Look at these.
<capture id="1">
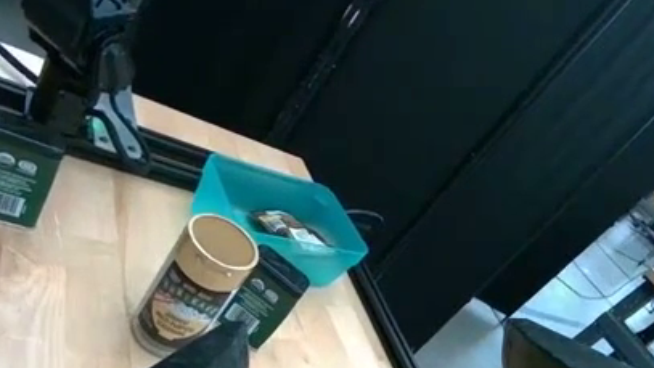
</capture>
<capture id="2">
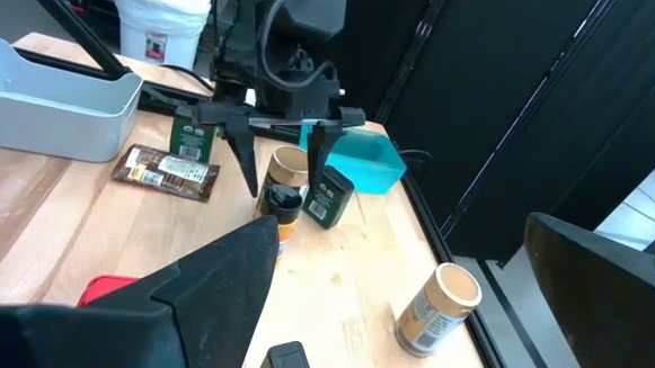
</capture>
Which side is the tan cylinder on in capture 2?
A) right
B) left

A

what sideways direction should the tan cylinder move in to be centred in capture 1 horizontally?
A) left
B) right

B

